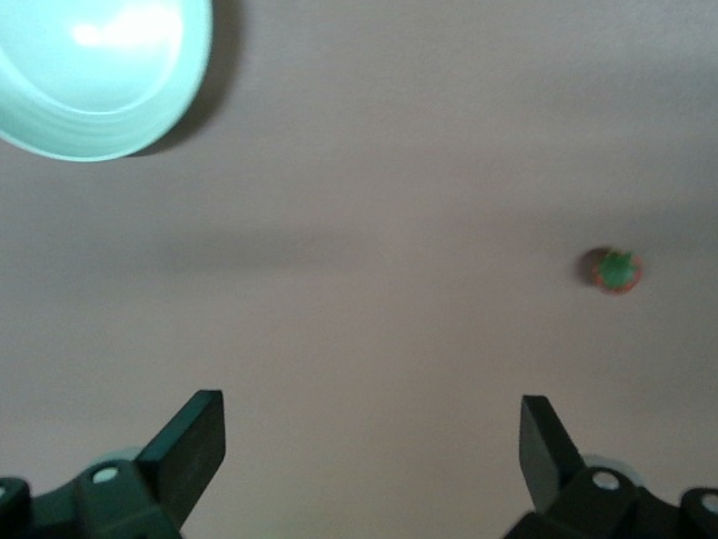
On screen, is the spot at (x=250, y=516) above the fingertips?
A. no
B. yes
A
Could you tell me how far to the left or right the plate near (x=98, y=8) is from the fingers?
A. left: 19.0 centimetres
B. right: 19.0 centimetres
A
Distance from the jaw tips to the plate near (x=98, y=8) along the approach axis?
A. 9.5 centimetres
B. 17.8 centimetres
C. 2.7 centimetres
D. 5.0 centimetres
B
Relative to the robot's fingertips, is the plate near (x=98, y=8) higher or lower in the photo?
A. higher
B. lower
A
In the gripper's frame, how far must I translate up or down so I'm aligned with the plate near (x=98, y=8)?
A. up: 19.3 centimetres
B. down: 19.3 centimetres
A
